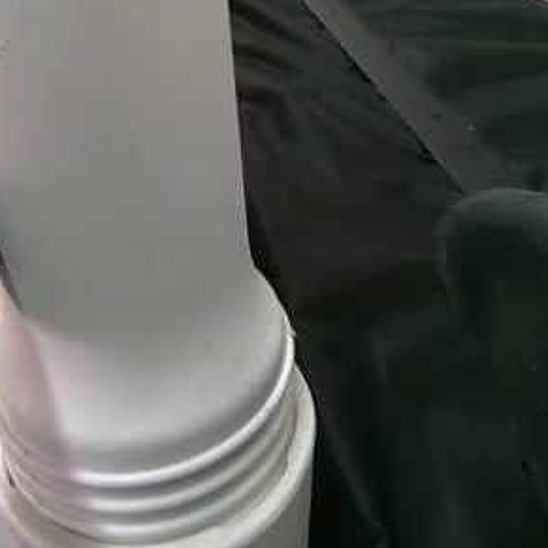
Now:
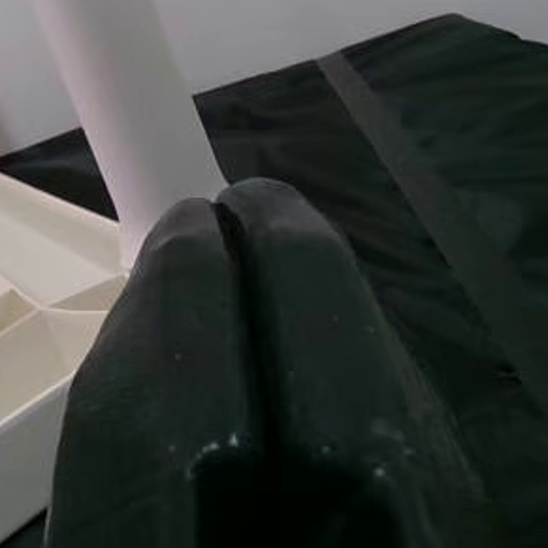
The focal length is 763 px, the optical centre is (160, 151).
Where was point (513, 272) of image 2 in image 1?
[429, 92]
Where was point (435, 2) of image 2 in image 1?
out of view
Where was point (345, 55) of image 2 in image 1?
out of view
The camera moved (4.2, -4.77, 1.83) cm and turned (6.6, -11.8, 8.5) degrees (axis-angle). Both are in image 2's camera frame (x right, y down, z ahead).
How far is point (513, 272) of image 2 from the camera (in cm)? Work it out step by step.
Match in image 1: (429, 92)
Lens distortion: small
With the camera's turn undone = (429, 92) rotated by (-6.6, 11.8, -8.5) degrees = (613, 123)
Parallax in y = 123 - 272 = -149 px
Pixels from centre = 123 - 151 = -28 px
Depth = (focal length * move down - pixels from centre * move ahead) / parallax = (763 * (-4.77) - (-28) * 1.83) / (-149) = (-3639.51 - (-51.24)) / (-149) = -3588.27 / (-149) = 24.1 cm
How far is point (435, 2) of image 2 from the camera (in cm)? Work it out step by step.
Match in image 1: out of view, so can't triangulate
Estimated depth ~ 49.1 cm
